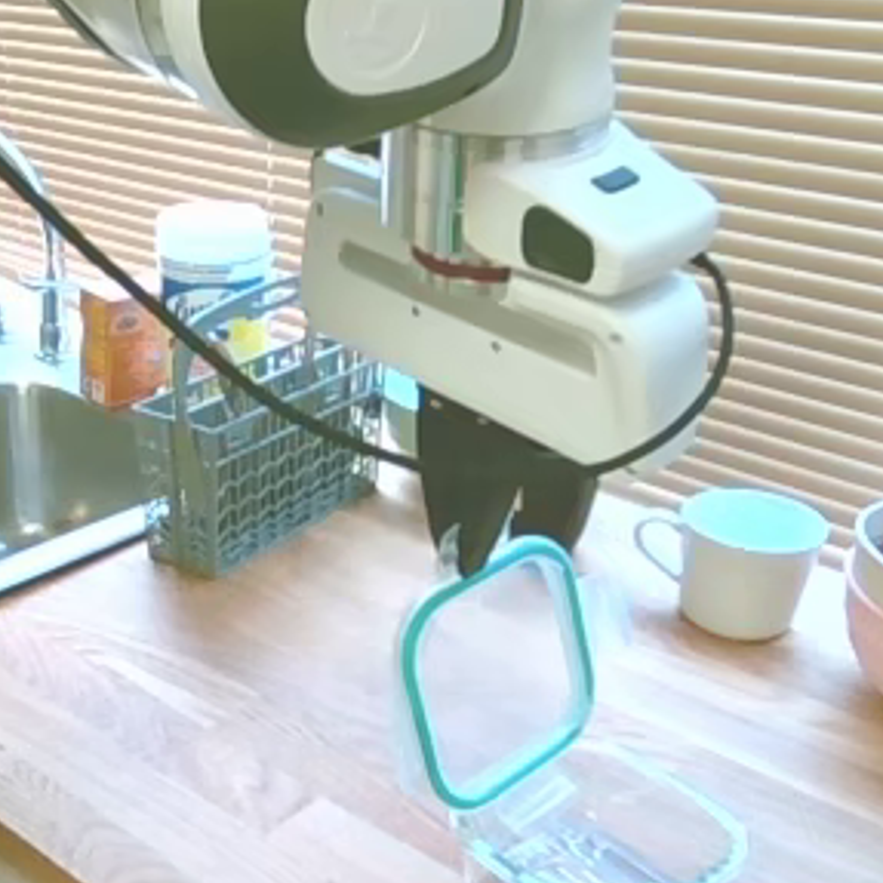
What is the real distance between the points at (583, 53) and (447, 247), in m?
0.08
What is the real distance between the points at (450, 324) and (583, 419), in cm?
7.3
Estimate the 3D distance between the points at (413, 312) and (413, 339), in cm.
1.3
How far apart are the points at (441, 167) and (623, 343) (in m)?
0.09
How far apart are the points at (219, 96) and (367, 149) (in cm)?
15.2
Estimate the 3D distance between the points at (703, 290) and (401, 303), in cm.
13.1
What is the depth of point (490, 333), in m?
0.49
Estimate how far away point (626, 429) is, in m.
0.46
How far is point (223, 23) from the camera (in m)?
0.35
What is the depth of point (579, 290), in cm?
43.7
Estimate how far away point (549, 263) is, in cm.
43.4
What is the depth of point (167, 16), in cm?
37.3
